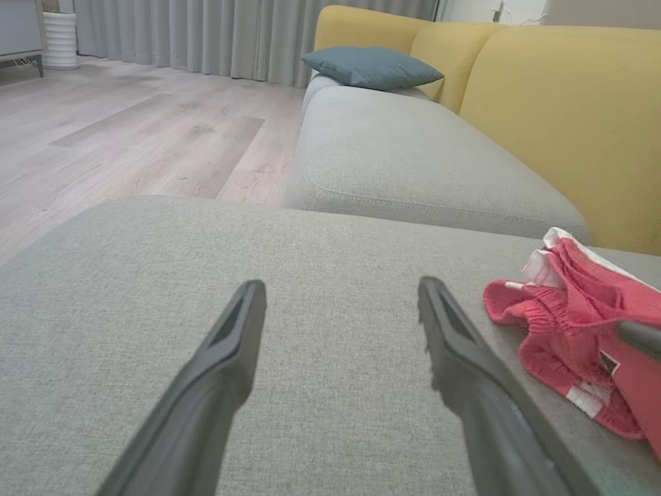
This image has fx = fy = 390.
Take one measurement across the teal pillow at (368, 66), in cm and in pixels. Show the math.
Real size ~ 65.0 cm
Edge pixels: (301, 58), (442, 76)
Apparent size = sqrt((442 - 301)**2 + (76 - 58)**2) = 142 px
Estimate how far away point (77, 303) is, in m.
0.285
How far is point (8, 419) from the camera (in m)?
0.204
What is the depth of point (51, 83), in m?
2.320
